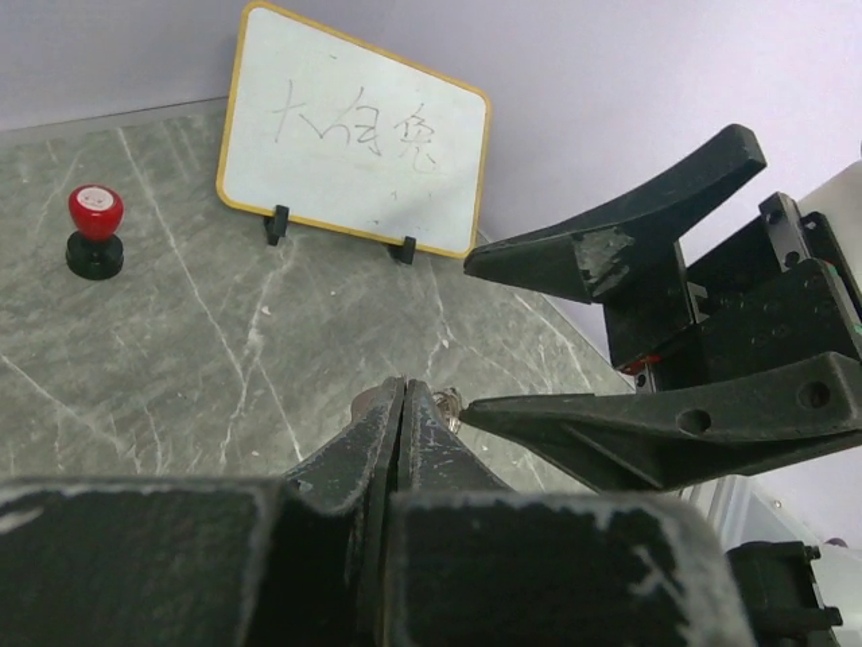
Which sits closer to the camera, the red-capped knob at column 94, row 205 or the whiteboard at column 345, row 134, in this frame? The red-capped knob
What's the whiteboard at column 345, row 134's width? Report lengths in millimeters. 209 millimeters
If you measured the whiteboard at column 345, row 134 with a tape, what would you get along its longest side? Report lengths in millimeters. 297 millimeters
